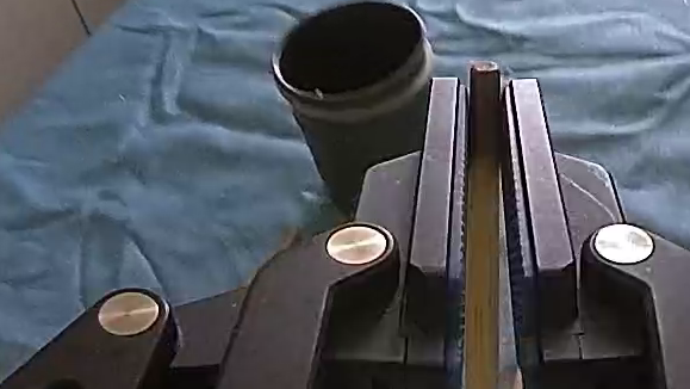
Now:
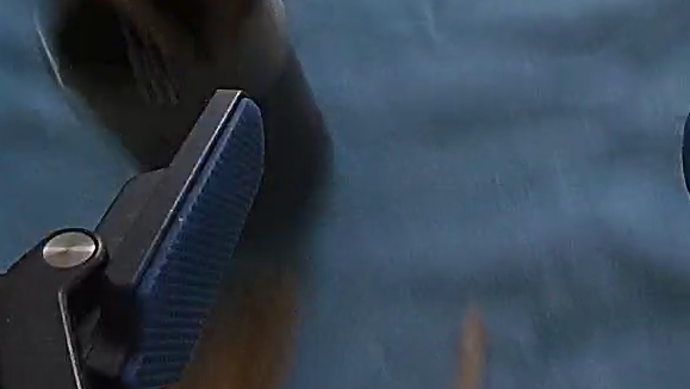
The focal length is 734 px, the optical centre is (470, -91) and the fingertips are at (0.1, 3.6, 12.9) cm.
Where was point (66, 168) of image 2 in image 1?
[243, 178]
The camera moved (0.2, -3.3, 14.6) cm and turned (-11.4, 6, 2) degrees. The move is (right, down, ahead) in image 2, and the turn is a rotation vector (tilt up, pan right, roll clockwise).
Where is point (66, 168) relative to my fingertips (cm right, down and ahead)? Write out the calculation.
Match in image 1: (243, 178)
Lens distortion: too large to triangulate
Depth by eye ≈ 28.4 cm
Right of the camera ≈ -18.5 cm
Down from the camera ≈ 11.9 cm
From the fingertips = (right, down, depth) - fingertips = (-18.5, 11.9, 28.4) - (0.1, 3.6, 12.9) = (-18.6, 8.3, 15.5) cm
If I closed now, would that point be between the fingertips? no
